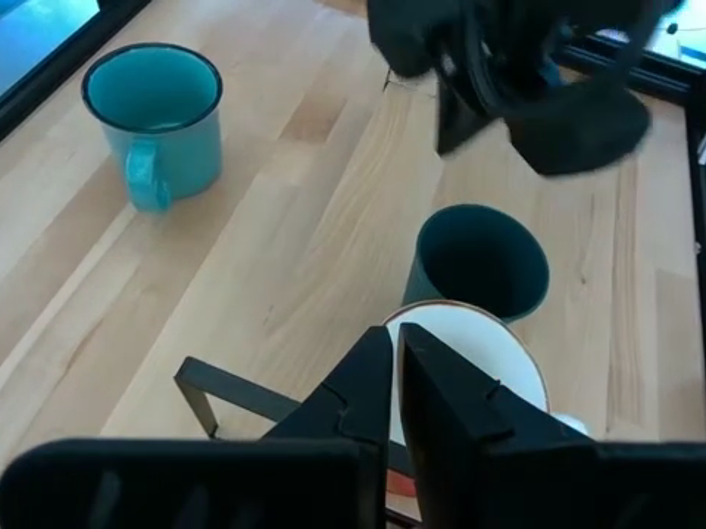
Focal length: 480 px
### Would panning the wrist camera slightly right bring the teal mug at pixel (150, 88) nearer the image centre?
No

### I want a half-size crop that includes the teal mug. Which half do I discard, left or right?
Right

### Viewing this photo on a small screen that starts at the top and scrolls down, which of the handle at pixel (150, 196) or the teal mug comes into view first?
The teal mug

